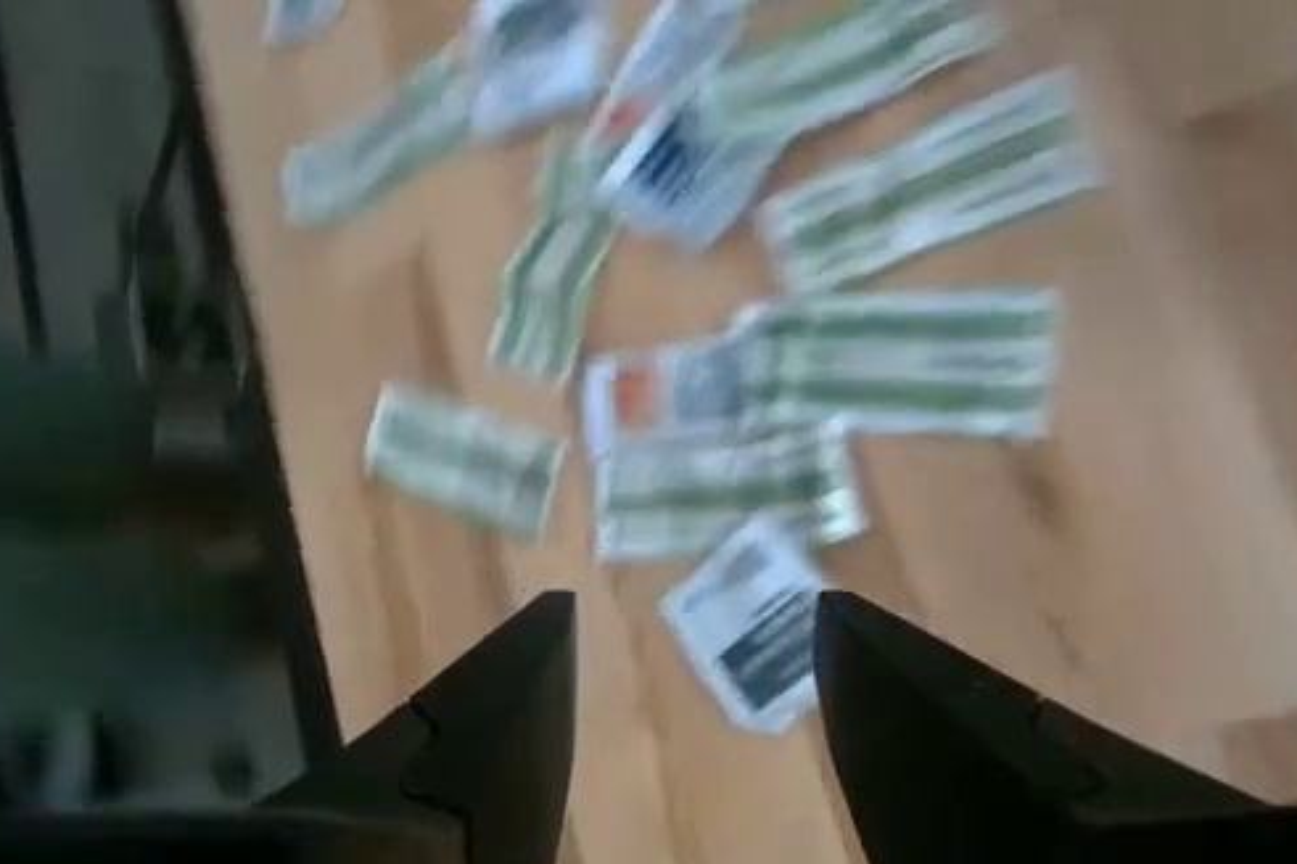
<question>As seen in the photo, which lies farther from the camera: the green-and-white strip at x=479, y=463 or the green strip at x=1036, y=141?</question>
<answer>green-and-white strip</answer>
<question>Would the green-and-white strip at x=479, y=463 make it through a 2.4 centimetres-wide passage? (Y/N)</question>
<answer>N</answer>
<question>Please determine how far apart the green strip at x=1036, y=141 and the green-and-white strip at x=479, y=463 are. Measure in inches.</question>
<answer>7.8</answer>
